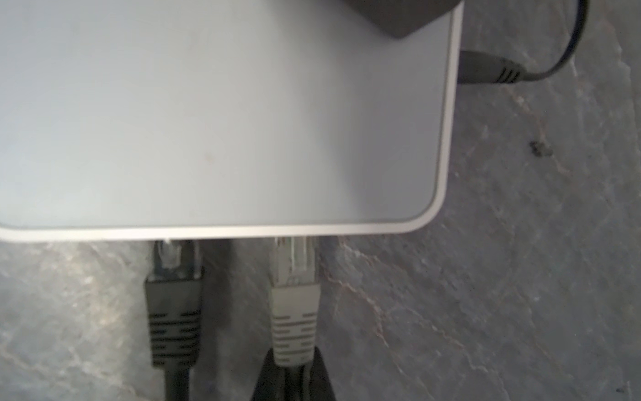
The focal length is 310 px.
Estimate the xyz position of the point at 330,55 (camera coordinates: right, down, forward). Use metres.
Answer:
(0.002, -0.029, 0.066)

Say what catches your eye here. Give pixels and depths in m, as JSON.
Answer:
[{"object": "switch", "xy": [188, 92], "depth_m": 0.059}, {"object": "black plug", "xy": [173, 287], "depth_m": 0.075}, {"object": "grey plug", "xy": [292, 301], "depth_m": 0.082}]

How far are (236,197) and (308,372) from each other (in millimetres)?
47

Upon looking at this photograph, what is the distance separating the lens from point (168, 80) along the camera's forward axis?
57 mm

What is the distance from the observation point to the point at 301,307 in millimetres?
83

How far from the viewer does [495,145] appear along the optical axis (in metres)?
0.112

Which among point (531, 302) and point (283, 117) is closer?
point (283, 117)

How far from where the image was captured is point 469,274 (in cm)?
11.7

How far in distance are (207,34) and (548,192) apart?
0.127 metres

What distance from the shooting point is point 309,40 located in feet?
0.208

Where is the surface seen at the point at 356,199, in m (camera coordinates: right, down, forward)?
(0.008, 0.000, 0.074)

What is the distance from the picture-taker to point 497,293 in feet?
0.403

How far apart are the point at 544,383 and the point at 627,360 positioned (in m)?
0.046

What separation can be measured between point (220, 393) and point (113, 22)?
0.095 metres

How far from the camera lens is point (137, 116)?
5.7 cm

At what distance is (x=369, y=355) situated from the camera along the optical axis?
0.109 metres

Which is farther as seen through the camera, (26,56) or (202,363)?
(202,363)

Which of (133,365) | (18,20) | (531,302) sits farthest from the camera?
(531,302)
